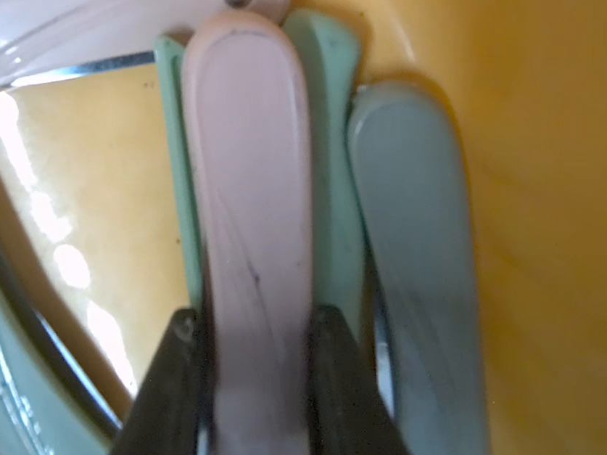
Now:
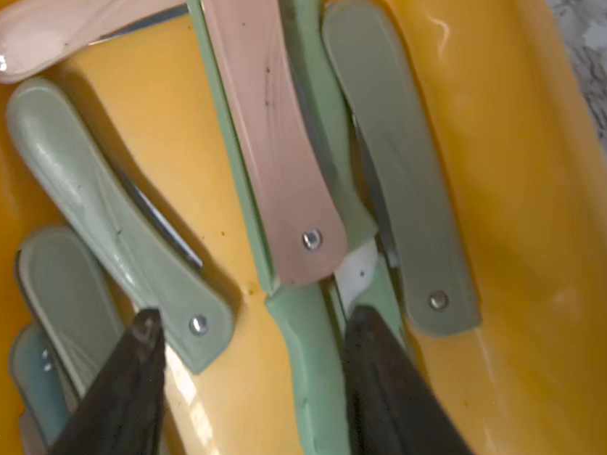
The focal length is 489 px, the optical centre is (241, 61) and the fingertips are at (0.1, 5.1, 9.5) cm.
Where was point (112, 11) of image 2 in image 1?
[26, 49]
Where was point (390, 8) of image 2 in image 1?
[452, 113]
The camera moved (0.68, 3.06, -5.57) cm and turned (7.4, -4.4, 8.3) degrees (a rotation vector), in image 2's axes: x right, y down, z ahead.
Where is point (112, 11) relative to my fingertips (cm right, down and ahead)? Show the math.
Same point in image 1: (26, 49)
Lens distortion: small
With the camera's turn undone = (26, 49) rotated by (-7.4, 4.4, -8.3) degrees = (73, 140)
Disparity in y = 140 - 11 = 129 px
Pixels from centre = 140 - 61 = 79 px
Depth = (focal length * move down - pixels from centre * move ahead) / disparity = (489 * 3.06 - 79 * (-5.57)) / 129 = (1496.34 - (-440.03)) / 129 = 1936.37 / 129 = 15.0 cm
Right of the camera = (x - centre x) * depth / focal length = (112 - 241) * 15.0 / 489 = -4.0 cm
Down from the camera = (y - centre y) * depth / focal length = (11 - 61) * 15.0 / 489 = -1.5 cm
Offset = (right, down, depth) - fingertips = (-4.0, -1.5, 15.0) - (0.1, 5.1, 9.5) = (-4.1, -6.6, 5.5) cm
Would the fingertips close on that exact spot? no
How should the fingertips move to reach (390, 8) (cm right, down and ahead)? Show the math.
Same point in image 1: (452, 113)
Lens distortion: small
With the camera's turn undone = (452, 113) rotated by (-7.4, 4.4, -8.3) degrees = (513, 145)
Disparity in y = 145 - 8 = 137 px
Pixels from centre = 145 - 61 = 84 px
Depth = (focal length * move down - pixels from centre * move ahead) / disparity = (489 * 3.06 - 84 * (-5.57)) / 137 = (1496.34 - (-467.88)) / 137 = 1964.22 / 137 = 14.3 cm
Right of the camera ≈ 4.4 cm
Down from the camera ≈ -1.4 cm
Offset = (right, down, depth) - fingertips = (4.4, -1.4, 14.3) - (0.1, 5.1, 9.5) = (4.3, -6.5, 4.8) cm
Would the fingertips close on that exact spot? no
